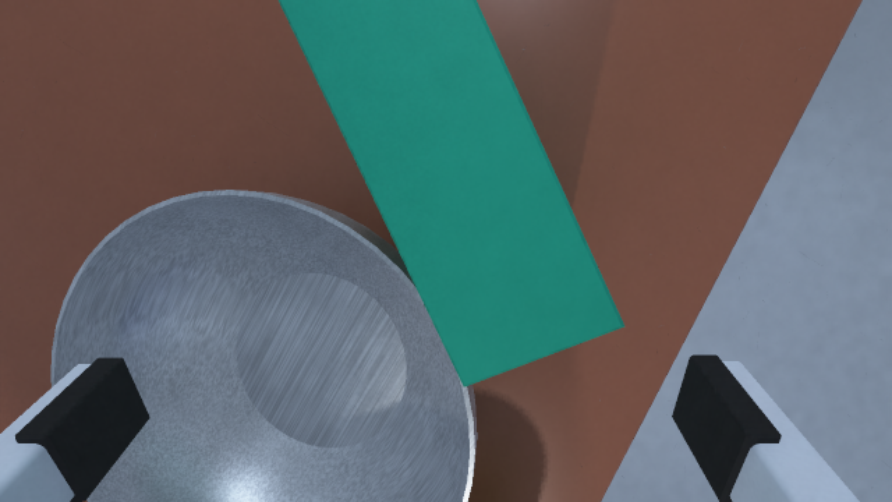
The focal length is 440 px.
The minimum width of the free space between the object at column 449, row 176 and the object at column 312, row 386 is 0.024 m.
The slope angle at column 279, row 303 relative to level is 0 deg.
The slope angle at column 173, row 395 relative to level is 49 deg.
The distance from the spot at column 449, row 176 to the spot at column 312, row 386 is 0.248 m.
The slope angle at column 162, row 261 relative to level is 61 deg.
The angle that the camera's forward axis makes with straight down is 13 deg.
